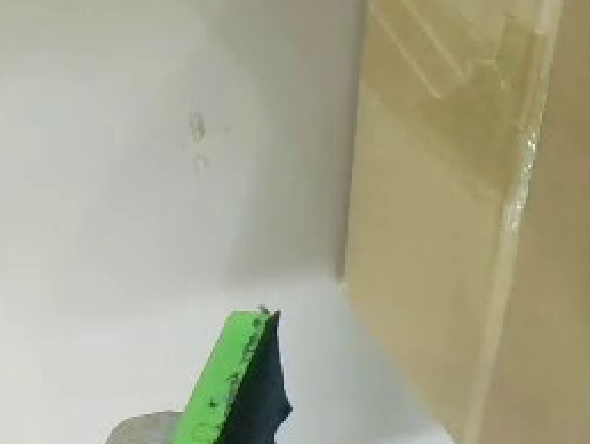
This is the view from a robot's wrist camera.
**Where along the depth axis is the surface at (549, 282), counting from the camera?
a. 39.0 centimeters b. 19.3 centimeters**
b.

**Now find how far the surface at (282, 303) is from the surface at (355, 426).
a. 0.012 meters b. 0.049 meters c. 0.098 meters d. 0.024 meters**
c.

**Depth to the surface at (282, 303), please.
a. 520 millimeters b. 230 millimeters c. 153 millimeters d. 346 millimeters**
d.

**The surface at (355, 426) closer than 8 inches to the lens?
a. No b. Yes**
a.

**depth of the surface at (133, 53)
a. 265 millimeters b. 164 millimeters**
a.

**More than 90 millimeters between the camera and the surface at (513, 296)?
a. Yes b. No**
a.

